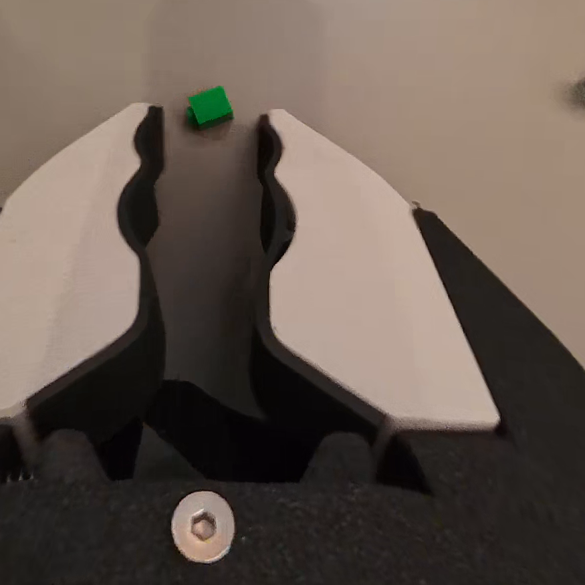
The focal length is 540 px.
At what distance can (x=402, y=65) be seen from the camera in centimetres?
14.5

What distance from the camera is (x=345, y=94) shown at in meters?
0.144

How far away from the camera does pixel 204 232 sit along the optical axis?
5.65 inches

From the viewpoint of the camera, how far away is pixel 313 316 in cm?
7.9

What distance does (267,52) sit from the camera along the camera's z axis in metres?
0.141

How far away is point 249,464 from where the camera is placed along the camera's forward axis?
0.489 feet

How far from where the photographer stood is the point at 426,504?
6.1 cm

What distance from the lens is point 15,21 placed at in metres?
0.133
